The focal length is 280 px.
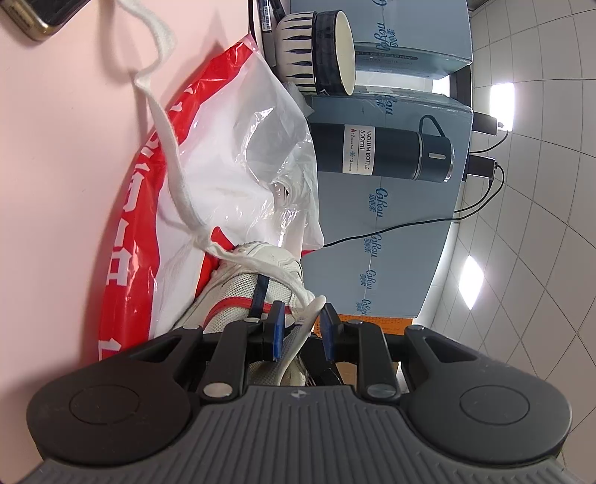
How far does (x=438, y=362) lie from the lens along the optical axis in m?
0.069

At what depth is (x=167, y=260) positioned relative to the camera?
5.10 inches

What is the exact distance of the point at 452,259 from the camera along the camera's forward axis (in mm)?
4166

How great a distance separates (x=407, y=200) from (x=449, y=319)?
14.342 feet

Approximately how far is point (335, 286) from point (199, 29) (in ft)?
1.756

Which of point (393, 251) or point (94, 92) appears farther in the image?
point (393, 251)

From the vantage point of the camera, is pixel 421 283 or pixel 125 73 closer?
pixel 125 73

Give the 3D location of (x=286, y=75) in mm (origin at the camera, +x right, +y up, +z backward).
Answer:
(-13, 184, -268)

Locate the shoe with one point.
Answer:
[242, 287]

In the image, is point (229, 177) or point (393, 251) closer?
point (229, 177)

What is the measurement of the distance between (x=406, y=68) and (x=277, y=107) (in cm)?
37.8

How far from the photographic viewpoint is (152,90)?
10.4cm

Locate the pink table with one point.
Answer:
(56,149)

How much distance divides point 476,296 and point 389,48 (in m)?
3.750

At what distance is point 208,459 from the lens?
0.128 feet

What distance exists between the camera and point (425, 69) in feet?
1.293

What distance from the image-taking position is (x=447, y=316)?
13.190 ft

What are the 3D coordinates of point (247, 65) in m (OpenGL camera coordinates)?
(-0.036, 0.122, -0.162)

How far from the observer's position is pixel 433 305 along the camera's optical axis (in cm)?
456.9
